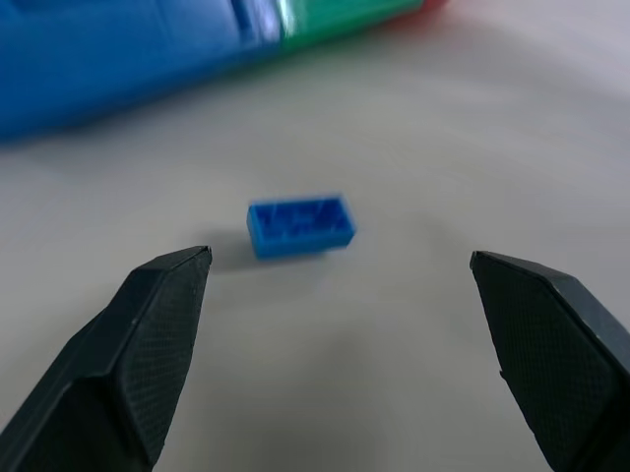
Find the distance between the spot at pixel 572,278 and the camera. [centimeters]

Around 7.3 centimeters

depth of the spot at pixel 249,45
[centimeters]

Around 16.6 centimeters

Range to the spot at pixel 158,284? [centimeters]

Around 7.0 centimeters

Need depth of the spot at pixel 489,293 from the camera. [centimeters]

Around 9.2 centimeters

Give the depth of the spot at pixel 185,259 relative to the camera. [centimeters]

Around 8.3 centimeters

